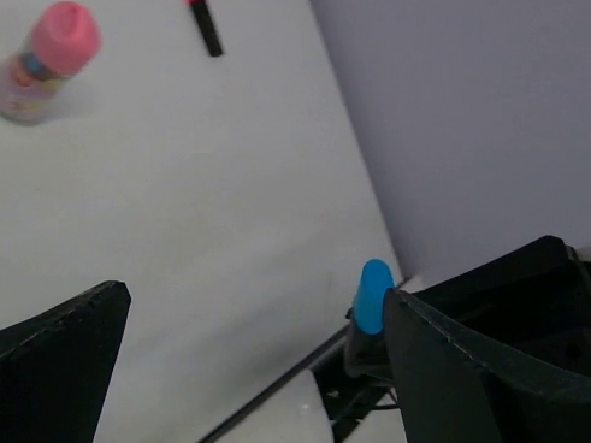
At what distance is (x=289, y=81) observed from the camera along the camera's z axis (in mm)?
766

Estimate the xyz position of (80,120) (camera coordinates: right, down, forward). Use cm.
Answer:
(-21.1, -9.9, 45.5)

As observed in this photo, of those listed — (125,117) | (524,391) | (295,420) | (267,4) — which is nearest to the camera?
(524,391)

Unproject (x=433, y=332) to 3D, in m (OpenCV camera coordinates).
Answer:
(0.030, 0.024, 0.102)

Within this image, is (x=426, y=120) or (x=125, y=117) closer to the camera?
(x=125, y=117)

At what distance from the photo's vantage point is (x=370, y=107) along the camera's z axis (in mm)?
903

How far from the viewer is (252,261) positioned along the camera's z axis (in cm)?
59.2

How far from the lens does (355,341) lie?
10.41 inches

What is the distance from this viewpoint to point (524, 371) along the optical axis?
8.0 cm

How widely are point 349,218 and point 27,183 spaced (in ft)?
1.689

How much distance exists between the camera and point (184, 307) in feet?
1.618

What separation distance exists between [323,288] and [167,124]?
0.318 metres

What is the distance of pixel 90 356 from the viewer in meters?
0.119

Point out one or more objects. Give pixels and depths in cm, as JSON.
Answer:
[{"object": "pink-capped black marker", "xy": [202, 16], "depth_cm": 62.3}, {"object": "pink-capped tan tube", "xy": [42, 59], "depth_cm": 33.7}, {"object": "blue cap", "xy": [373, 297], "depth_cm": 24.2}]

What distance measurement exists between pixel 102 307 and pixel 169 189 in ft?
1.328

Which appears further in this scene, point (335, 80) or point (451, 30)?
point (335, 80)

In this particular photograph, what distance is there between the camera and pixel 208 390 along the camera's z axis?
490 mm

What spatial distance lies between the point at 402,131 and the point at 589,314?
2.207ft
